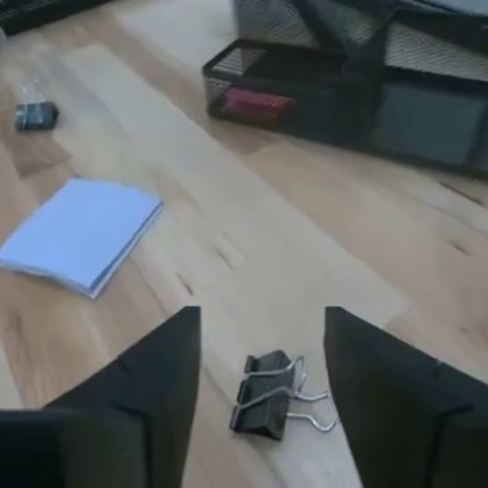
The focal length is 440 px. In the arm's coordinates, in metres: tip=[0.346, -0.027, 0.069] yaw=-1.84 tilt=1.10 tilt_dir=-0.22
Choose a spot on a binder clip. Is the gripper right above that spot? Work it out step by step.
Binder clip: at (269, 391)
Spot straight below the gripper: (271, 435)
Offset right in the picture ≈ 0.001 m
Offset up in the picture ≈ 0.016 m
Picture right, in the arm's axes = (cos(yaw), sin(yaw)) = (cos(-1.84), sin(-1.84)) = (-0.266, -0.964)
Picture up, in the arm's axes = (-sin(yaw), cos(yaw)) = (0.964, -0.266)
Move = offset right × picture right + offset up × picture up = 0.001 × (-0.266, -0.964) + 0.016 × (0.964, -0.266) = (0.015, -0.005) m
Target = tip + move = (0.346, -0.027) + (0.015, -0.005) = (0.361, -0.032) m
Length of the move = √(0.015² + (-0.005)²) = 0.016 m
Lined up (within 0.02 m)? 0.016 < 0.02, so yes
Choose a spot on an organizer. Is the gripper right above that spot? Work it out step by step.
Organizer: at (407, 86)
Spot straight below the gripper: (271, 435)
Offset right in the picture ≈ 0.121 m
Offset up in the picture ≈ 0.247 m
Picture right, in the arm's axes = (cos(yaw), sin(yaw)) = (cos(-1.84), sin(-1.84)) = (-0.266, -0.964)
Picture up, in the arm's axes = (-sin(yaw), cos(yaw)) = (0.964, -0.266)
Move = offset right × picture right + offset up × picture up = 0.121 × (-0.266, -0.964) + 0.247 × (0.964, -0.266) = (0.206, -0.182) m
Target = tip + move = (0.346, -0.027) + (0.206, -0.182) = (0.552, -0.209) m
Length of the move = √(0.206² + (-0.182)²) = 0.275 m
Lined up (within 0.02 m)? 0.275 ≥ 0.02, so no
